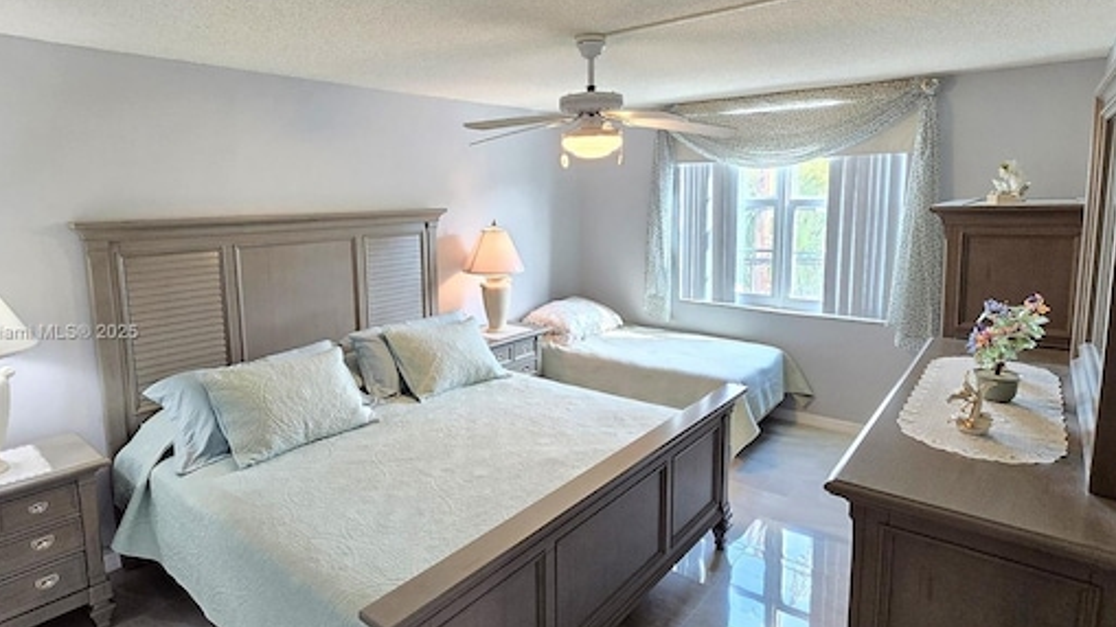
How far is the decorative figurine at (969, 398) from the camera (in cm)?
170.3
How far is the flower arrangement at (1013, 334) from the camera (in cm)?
182.5
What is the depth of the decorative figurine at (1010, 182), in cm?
281.6
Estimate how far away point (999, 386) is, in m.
1.923
